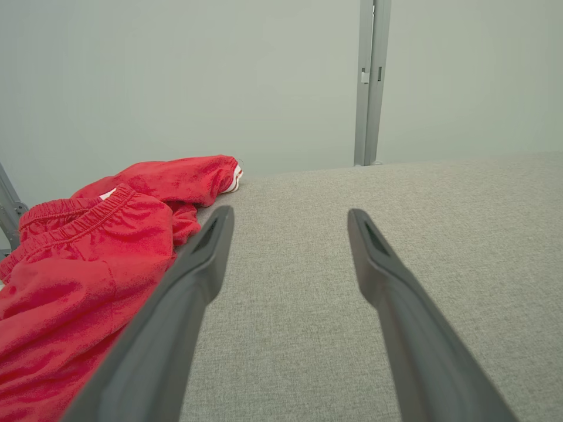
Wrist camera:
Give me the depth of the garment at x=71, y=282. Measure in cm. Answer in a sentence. The garment at x=71, y=282 is at a depth of 19.0 centimetres.
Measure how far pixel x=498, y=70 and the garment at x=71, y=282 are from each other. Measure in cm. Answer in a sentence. The actual distance between pixel x=498, y=70 and the garment at x=71, y=282 is close to 93.2 centimetres.
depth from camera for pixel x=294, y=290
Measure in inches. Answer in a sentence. Looking through the camera, pixel x=294, y=290 is about 9.8 inches away.
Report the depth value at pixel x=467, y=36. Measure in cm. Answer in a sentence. Measured from the camera, pixel x=467, y=36 is 63.6 centimetres away.
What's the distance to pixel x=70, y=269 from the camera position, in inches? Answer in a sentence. In this image, the depth of pixel x=70, y=269 is roughly 7.7 inches.
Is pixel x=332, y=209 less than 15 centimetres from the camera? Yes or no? No
